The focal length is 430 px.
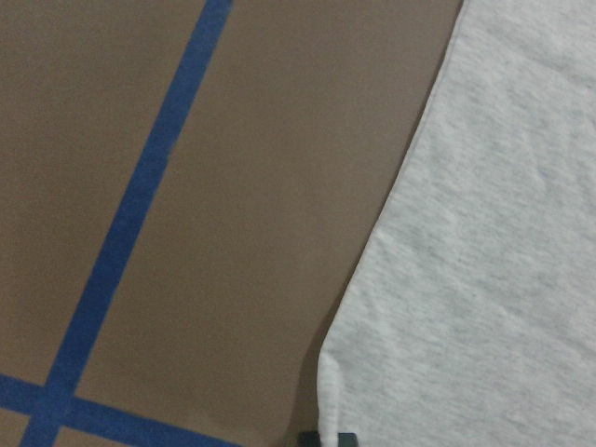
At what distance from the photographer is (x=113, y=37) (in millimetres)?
158

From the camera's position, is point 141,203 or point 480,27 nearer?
point 141,203

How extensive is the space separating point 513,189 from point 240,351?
0.413 feet

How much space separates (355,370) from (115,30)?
15.2 cm

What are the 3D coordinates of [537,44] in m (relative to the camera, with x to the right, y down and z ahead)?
(0.104, -0.079, 0.187)

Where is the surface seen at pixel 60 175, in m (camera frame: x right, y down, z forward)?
(-0.083, -0.018, 0.150)

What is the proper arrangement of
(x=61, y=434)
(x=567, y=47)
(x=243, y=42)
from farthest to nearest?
(x=567, y=47)
(x=243, y=42)
(x=61, y=434)

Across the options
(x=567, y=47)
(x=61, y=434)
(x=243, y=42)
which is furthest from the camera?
(x=567, y=47)

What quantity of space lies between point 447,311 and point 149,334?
110 mm

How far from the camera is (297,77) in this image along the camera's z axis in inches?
6.60

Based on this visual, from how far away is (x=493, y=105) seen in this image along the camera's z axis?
180mm

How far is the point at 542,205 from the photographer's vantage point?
179 millimetres

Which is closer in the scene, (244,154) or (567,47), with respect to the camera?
(244,154)

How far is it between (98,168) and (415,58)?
0.13 m

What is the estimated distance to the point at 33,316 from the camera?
144 mm

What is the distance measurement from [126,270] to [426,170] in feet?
0.39

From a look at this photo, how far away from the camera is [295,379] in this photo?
0.15 m

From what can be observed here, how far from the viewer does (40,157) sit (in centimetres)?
15.0

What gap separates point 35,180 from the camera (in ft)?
0.49

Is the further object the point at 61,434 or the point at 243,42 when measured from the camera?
the point at 243,42

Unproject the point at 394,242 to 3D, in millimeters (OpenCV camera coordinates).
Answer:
(37, 6, 166)

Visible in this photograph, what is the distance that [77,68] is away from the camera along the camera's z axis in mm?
155

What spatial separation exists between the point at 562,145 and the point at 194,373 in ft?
0.57
